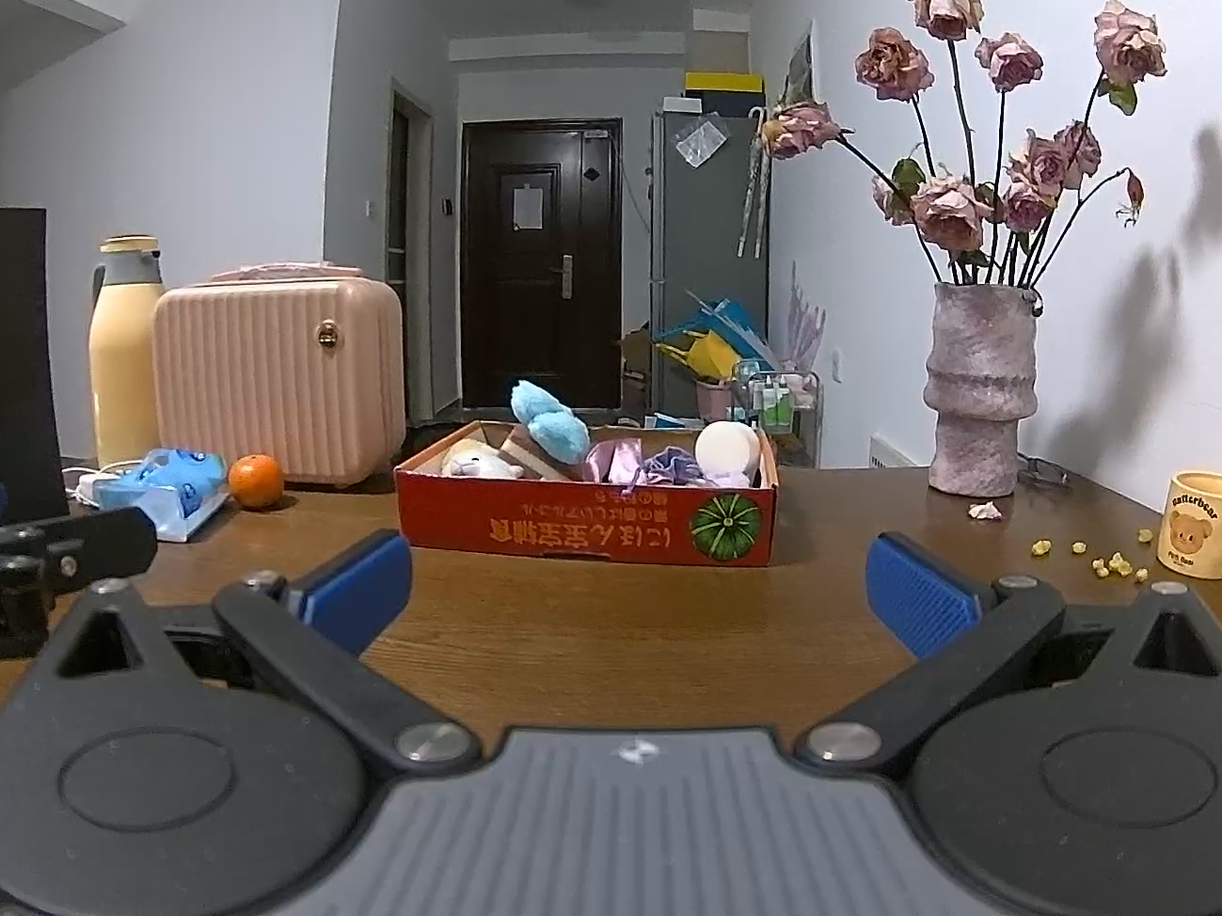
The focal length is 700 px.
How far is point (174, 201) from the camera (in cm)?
273.5
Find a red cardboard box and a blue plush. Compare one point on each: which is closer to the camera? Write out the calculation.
Red cardboard box: at (715, 527), depth ≈ 56.2 cm
Blue plush: at (537, 408), depth ≈ 63.0 cm
Depths: 56.2 < 63.0
Closer: red cardboard box
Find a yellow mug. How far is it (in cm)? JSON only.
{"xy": [1212, 510], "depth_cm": 44.2}
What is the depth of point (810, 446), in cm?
237.8
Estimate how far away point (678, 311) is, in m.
3.342
